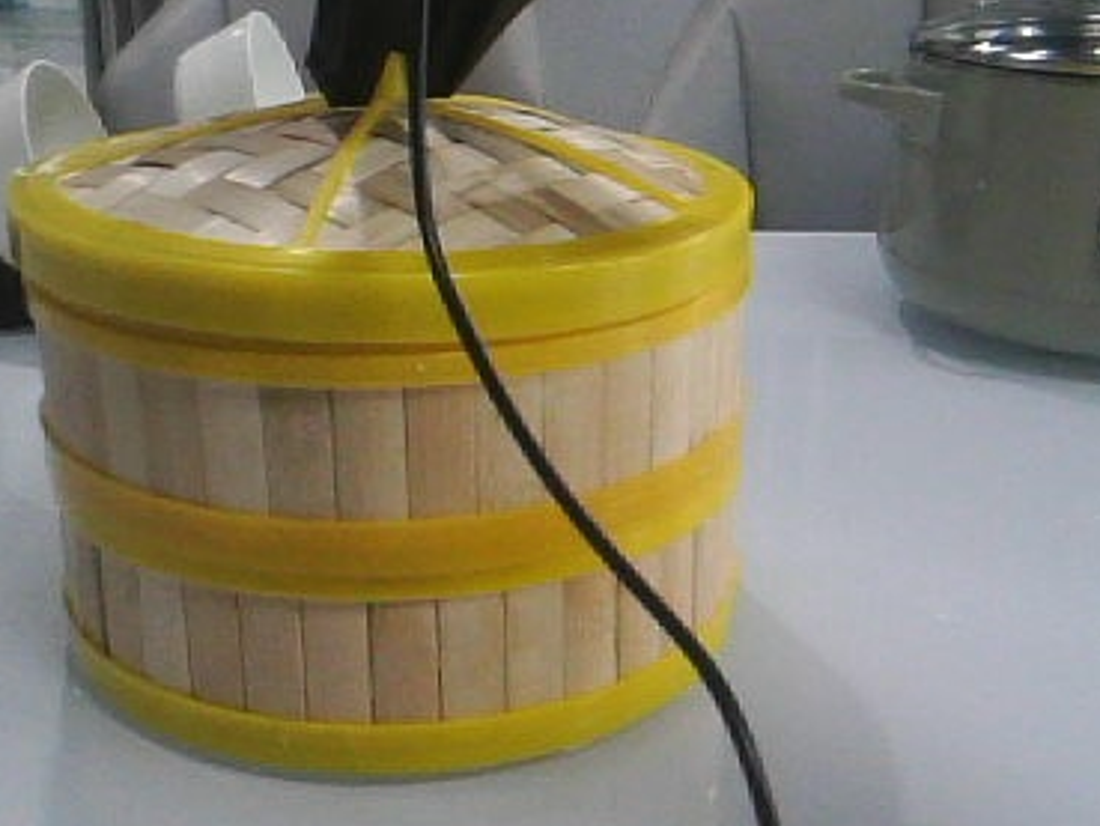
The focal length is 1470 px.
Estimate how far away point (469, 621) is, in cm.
38.6
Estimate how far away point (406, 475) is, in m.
0.367
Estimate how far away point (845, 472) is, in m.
0.604
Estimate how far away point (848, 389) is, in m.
0.689
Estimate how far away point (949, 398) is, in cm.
68.9
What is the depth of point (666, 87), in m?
1.068
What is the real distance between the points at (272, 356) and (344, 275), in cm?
2.7
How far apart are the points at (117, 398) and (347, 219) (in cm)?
7.6
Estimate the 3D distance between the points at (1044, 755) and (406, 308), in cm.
22.2
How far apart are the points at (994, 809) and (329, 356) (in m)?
0.213
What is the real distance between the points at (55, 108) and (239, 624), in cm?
51.6
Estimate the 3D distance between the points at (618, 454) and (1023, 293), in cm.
37.0
